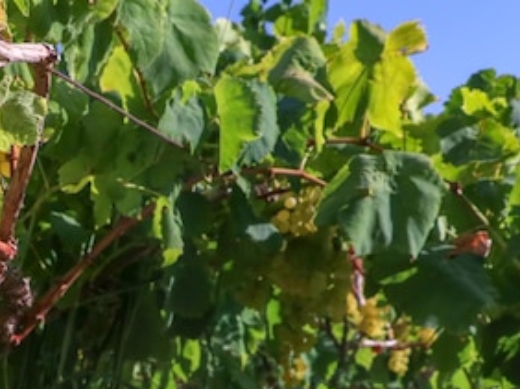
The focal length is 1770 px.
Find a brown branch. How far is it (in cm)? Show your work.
Pixel: (23, 163)
Opposite edges: (4, 240), (48, 61)
Apparent span = sqrt((48 - 4)^2 + (240 - 61)^2) = 184 px
Actual span ≈ 14.2 cm
Depth = focal length * actual span / apparent span = 1770 * 14.2 / 184 = 136.6 cm
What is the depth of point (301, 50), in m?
1.914
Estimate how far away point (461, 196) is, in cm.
205.0
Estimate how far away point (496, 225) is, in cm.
205.3
